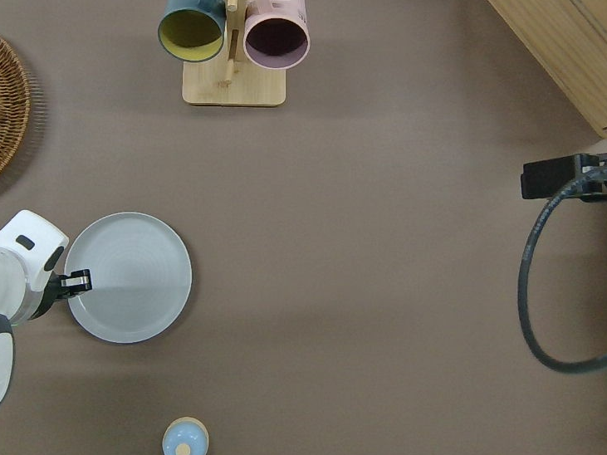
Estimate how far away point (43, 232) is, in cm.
64.1
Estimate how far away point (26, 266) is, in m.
0.62
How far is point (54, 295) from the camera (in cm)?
69.4
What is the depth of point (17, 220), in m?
0.65
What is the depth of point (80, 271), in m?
0.74
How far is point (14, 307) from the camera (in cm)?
59.5
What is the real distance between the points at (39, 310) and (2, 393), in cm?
13.5
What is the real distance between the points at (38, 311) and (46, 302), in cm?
1.3
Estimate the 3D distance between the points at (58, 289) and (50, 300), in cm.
2.1
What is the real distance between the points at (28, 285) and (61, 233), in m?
0.07
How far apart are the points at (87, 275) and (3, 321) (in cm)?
19.5
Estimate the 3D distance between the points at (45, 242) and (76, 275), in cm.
12.8
